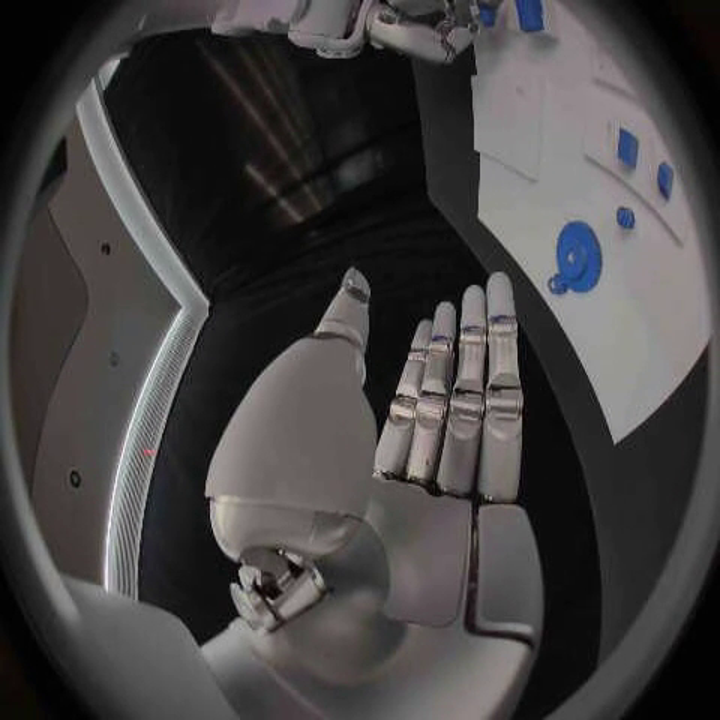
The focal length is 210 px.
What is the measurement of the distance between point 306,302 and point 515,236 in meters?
1.050

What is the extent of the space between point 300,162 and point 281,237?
0.509 meters

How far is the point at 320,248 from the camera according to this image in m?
1.360

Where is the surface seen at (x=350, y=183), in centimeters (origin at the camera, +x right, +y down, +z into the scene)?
(-7.3, -87.3, 109.0)

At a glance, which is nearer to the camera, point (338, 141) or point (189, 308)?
point (338, 141)

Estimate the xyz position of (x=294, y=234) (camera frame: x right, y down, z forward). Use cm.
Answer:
(-50.0, -74.4, 136.6)

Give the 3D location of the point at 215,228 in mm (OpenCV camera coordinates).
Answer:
(-1162, -830, 1249)

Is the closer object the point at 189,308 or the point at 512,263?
the point at 512,263

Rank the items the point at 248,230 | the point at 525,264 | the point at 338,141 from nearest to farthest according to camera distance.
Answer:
the point at 525,264 → the point at 338,141 → the point at 248,230

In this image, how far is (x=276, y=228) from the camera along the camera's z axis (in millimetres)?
1313

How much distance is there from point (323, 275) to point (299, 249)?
406 millimetres

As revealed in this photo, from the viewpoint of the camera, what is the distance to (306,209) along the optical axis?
1220mm

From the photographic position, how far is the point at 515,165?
180 mm

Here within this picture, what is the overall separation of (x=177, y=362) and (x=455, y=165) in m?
2.143

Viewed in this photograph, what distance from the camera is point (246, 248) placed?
1.420m

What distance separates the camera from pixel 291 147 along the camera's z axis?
0.904 metres

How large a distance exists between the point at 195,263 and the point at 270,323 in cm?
120.0

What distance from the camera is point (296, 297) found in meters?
1.182

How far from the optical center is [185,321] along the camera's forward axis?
1.508 metres

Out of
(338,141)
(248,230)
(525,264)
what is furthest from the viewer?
(248,230)

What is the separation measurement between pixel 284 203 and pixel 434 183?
1102 millimetres

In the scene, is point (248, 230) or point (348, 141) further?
point (248, 230)

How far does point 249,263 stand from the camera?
154.3cm
